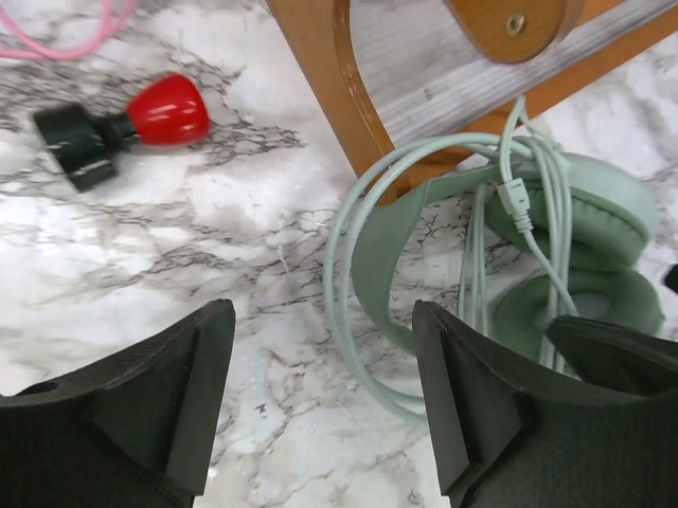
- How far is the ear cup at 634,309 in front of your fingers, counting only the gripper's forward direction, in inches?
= 2.4
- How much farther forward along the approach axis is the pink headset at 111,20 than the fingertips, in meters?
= 0.165
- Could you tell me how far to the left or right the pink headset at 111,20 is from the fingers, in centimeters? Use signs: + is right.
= -12.1
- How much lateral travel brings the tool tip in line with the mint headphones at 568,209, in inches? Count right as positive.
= +5.3
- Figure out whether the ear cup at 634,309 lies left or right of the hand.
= right
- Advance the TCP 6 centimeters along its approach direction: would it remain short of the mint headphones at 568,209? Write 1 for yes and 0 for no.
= 1
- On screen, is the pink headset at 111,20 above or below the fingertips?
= above
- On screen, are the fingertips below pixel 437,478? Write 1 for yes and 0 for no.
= 0
